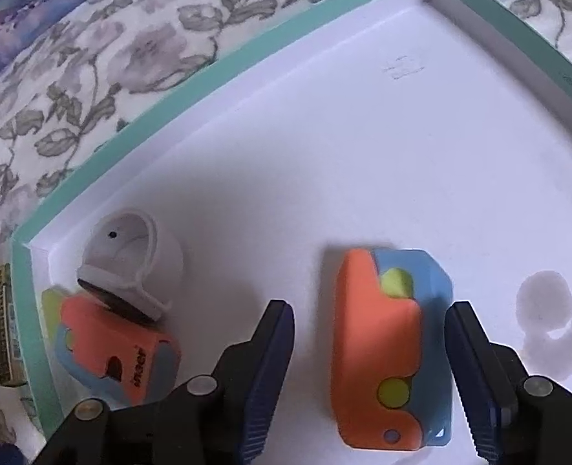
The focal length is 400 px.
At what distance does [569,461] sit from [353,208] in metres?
0.129

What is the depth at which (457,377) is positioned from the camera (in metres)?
0.097

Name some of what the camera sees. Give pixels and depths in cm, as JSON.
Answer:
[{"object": "orange-and-blue block", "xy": [391, 345], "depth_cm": 12.1}]

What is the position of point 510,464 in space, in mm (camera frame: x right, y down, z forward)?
(42, 48, 60)

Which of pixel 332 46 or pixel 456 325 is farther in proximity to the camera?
pixel 332 46

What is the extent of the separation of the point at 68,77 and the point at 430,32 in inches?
11.36

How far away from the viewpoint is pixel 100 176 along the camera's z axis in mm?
205

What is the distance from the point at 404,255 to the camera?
130 millimetres

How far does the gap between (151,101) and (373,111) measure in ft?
0.471

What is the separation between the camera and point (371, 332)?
12.5 centimetres

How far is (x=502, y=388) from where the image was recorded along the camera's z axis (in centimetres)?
7.2

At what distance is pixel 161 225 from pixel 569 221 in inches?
6.83

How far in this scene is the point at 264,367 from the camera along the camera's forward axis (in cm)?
9.2

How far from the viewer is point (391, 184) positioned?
16.1cm

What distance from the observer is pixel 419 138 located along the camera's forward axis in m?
0.164

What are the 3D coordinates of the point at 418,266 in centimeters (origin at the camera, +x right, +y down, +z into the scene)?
(4.4, 1.2, 12.7)

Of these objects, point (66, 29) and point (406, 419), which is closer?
point (406, 419)

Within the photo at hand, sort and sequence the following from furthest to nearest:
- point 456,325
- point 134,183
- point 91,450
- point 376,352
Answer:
point 134,183 → point 376,352 → point 456,325 → point 91,450
